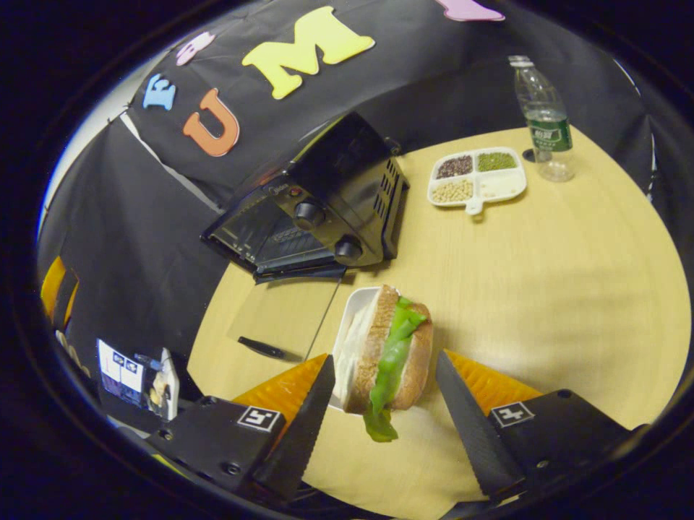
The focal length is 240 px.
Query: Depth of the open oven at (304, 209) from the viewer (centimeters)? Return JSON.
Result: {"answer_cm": 23.5}
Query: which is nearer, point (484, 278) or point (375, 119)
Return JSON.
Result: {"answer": "point (484, 278)"}
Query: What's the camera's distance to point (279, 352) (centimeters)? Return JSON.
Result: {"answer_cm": 29.0}
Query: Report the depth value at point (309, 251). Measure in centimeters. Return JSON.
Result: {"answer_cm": 42.3}
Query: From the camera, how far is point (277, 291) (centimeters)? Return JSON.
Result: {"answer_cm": 46.9}
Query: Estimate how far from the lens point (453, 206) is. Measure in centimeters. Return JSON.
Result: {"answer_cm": 30.1}
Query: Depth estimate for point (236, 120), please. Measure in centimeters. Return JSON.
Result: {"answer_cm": 60.5}
